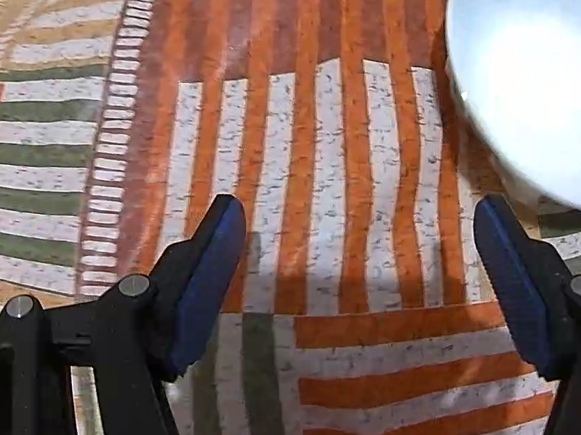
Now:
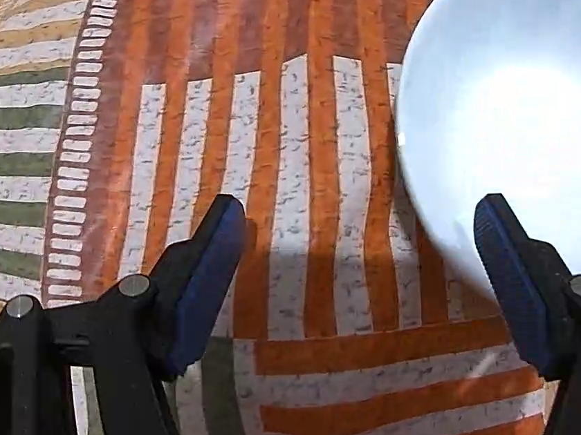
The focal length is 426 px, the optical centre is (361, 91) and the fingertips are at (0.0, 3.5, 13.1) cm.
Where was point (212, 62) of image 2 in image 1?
[248, 63]
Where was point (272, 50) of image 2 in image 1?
[306, 53]
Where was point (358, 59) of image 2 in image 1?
[386, 62]
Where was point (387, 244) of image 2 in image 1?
[413, 229]
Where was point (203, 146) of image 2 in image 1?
[240, 140]
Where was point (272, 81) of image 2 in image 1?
[306, 81]
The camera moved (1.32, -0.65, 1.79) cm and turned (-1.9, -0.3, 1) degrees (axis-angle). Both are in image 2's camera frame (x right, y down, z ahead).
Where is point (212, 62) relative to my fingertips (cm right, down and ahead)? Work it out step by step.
Same point in image 1: (248, 63)
Lens distortion: too large to triangulate
Estimated depth ~ 18.4 cm
Right of the camera ~ -6.8 cm
Down from the camera ~ -1.3 cm
From the fingertips = (right, down, depth) - fingertips = (-6.8, -1.3, 18.4) - (0.0, 3.5, 13.1) = (-6.8, -4.8, 5.3) cm
If I closed now, would that point be between the fingertips? no
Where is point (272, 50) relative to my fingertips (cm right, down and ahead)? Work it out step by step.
Same point in image 1: (306, 53)
Lens distortion: small
Corrected for the turn = (306, 53) rotated by (1.9, 0.3, -1) degrees = (307, 40)
Parallax in x = 307 - 272 = 35 px
Pixels from centre = 307 - 361 = -54 px
Depth = (focal length * move right - pixels from centre * move ahead) / parallax = (426 * 1.32 - (-54) * 1.79) / 35 = (562.32 - (-96.66)) / 35 = 658.98 / 35 = 18.8 cm
Right of the camera = (x - centre x) * depth / focal length = (272 - 361) * 18.8 / 426 = -3.9 cm
Down from the camera = (y - centre y) * depth / focal length = (50 - 91) * 18.8 / 426 = -1.8 cm
From the fingertips = (right, down, depth) - fingertips = (-3.9, -1.8, 18.8) - (0.0, 3.5, 13.1) = (-3.9, -5.3, 5.7) cm
If I closed now, would that point be between the fingertips? no
